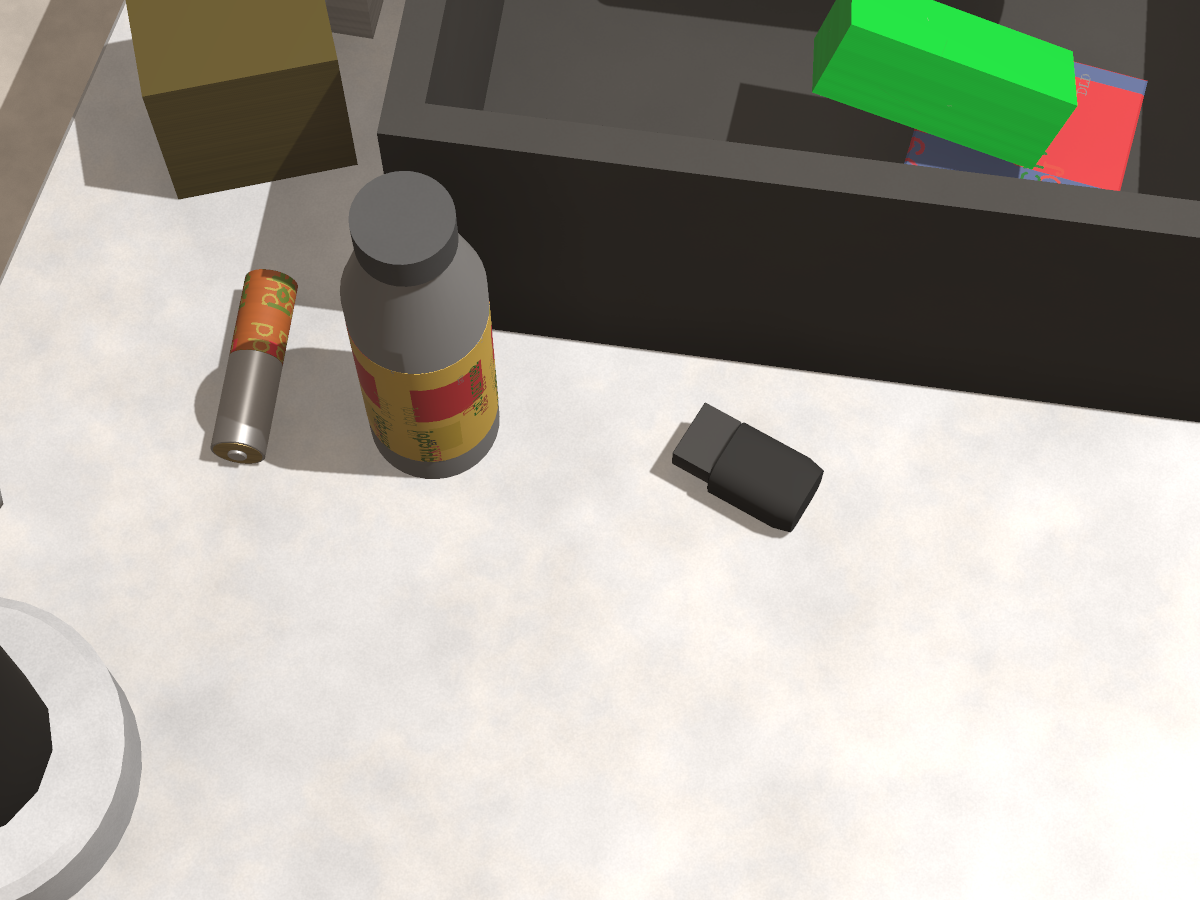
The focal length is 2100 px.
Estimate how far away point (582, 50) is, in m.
0.768
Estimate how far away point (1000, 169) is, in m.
0.717
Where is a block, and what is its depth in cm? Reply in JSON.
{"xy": [946, 75], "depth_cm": 68.1}
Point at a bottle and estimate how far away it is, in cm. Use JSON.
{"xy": [420, 328], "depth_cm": 60.8}
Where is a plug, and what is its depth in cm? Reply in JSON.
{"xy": [748, 468], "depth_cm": 68.3}
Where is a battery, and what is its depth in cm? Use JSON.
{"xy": [254, 367], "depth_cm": 69.9}
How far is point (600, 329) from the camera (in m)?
0.714
